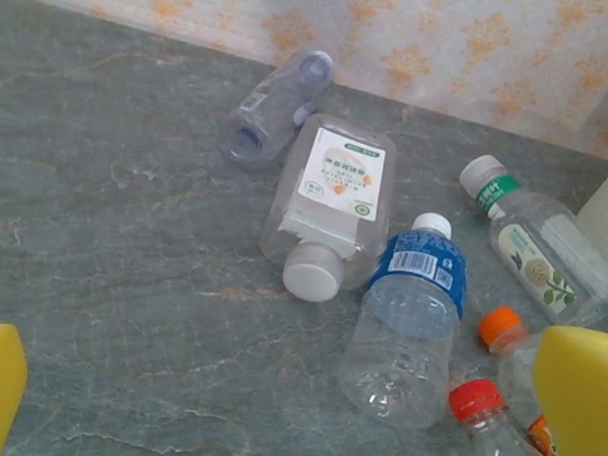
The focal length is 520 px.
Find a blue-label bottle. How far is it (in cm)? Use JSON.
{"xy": [416, 277], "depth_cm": 33.1}
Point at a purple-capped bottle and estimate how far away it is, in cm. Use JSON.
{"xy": [272, 109], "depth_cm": 44.0}
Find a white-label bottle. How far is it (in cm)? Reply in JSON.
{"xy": [334, 188], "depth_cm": 38.8}
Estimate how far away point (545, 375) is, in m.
0.091
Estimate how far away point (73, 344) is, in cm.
30.3
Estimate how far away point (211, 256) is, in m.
0.375
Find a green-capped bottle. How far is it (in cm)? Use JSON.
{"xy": [540, 251], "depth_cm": 41.1}
